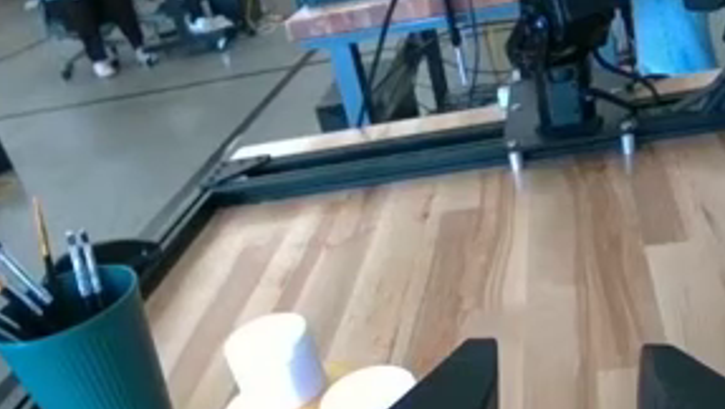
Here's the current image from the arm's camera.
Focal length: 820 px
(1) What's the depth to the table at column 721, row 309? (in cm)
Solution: It's roughly 48.1 centimetres from the lens.
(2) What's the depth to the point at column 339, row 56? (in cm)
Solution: It's roughly 187.3 centimetres from the lens.
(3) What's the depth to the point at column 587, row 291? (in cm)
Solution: It's roughly 54.4 centimetres from the lens.
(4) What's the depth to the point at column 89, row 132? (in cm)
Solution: It's roughly 434.9 centimetres from the lens.
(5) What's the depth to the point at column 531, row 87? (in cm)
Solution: It's roughly 88.3 centimetres from the lens.
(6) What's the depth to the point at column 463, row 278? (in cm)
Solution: It's roughly 60.5 centimetres from the lens.
